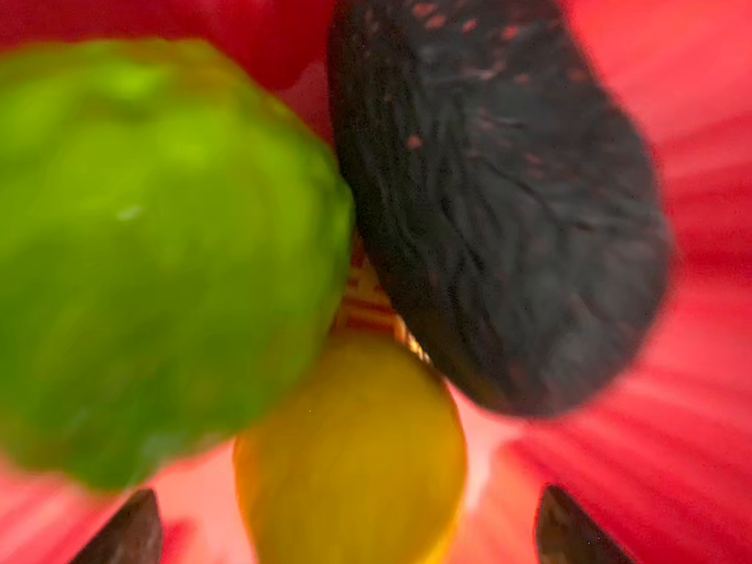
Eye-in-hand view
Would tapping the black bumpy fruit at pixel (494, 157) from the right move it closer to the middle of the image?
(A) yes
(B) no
(A)
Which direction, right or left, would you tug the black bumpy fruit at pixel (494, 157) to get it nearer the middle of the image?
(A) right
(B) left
(B)
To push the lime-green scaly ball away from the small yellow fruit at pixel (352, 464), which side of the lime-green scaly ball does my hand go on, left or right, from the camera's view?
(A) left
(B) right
(B)
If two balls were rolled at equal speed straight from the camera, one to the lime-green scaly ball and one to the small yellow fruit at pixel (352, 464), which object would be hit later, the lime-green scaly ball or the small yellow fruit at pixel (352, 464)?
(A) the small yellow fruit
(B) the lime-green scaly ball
(A)
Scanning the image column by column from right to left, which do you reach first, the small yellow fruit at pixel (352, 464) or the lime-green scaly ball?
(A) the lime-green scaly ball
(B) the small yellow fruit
(B)
